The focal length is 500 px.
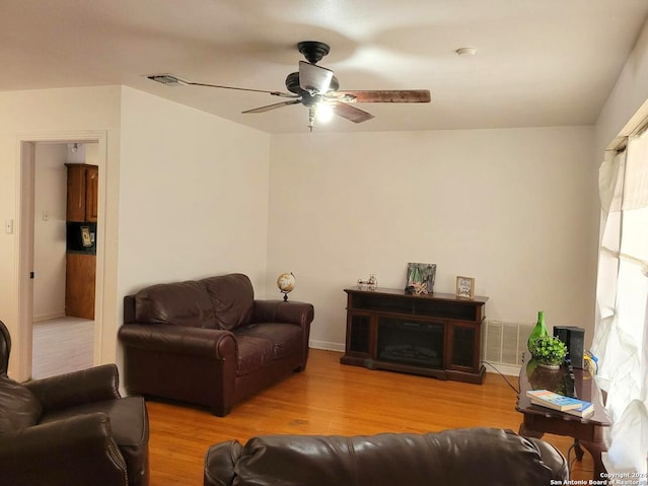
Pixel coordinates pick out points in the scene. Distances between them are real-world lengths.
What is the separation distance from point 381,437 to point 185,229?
12.6 ft

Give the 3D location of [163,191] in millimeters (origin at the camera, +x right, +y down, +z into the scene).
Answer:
(-1408, -454, 4420)

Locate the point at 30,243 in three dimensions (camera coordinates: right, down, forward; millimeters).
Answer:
(-2598, 0, 4458)

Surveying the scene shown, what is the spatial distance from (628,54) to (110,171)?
3.62 m

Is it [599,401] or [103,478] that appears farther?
[599,401]

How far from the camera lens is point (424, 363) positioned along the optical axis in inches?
201

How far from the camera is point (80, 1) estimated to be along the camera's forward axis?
2.37 metres

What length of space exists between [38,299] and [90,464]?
5534mm

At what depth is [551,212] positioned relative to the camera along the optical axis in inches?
198

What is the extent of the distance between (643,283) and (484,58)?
5.02 feet

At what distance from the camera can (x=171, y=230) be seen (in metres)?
4.56

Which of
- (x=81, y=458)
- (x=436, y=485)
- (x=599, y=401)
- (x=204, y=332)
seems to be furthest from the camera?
(x=204, y=332)

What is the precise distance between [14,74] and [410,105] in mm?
3072

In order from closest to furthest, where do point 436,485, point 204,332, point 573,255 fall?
1. point 436,485
2. point 204,332
3. point 573,255

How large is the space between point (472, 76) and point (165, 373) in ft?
10.3

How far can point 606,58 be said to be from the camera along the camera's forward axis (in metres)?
2.91

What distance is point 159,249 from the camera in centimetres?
442

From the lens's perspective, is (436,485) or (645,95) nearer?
(436,485)

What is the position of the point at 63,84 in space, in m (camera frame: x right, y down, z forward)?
(-2.07, -1.26, 4.00)

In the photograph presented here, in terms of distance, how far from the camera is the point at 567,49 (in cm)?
280

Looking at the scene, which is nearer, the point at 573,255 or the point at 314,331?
the point at 573,255

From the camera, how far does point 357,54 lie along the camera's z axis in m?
2.97

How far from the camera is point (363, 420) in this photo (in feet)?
12.6
